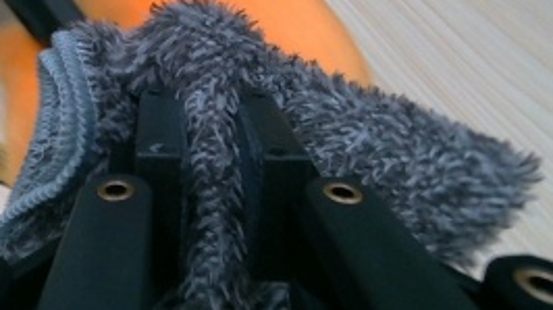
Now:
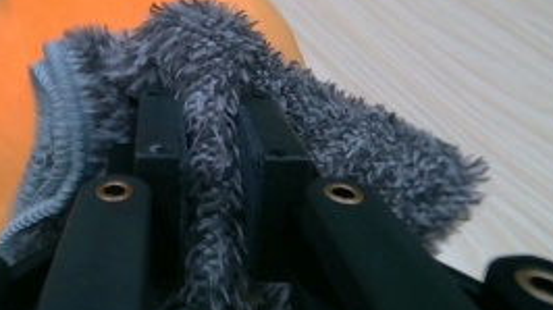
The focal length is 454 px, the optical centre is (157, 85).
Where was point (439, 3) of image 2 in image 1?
[519, 55]
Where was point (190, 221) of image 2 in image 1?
on the gripper
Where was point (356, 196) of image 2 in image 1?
on the gripper
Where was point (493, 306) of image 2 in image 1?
on the gripper
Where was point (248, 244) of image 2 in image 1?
on the gripper
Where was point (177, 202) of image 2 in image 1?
on the gripper
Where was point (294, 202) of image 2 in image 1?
on the gripper
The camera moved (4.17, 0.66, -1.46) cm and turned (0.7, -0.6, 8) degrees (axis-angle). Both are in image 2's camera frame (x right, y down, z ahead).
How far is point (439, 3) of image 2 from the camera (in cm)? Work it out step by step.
Match in image 1: (519, 55)
Lens distortion: small
Corrected for the turn = (519, 55) rotated by (-0.7, 0.6, -8) degrees = (519, 10)
Disparity in x = 519 − 439 = 80 px
Pixels from centre = 519 − 157 = 362 px
Depth = (focal length × move right − pixels from centre × move ahead) ÷ disparity = (454 × 4.17 − 362 × (-1.46)) ÷ 80 = (1893.18 − (-528.52)) ÷ 80 = 2421.7 ÷ 80 = 30.3 cm
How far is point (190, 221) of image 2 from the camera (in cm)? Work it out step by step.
Match in image 1: it moves with the camera, so can't triangulate
Estimated depth ≈ 8.1 cm
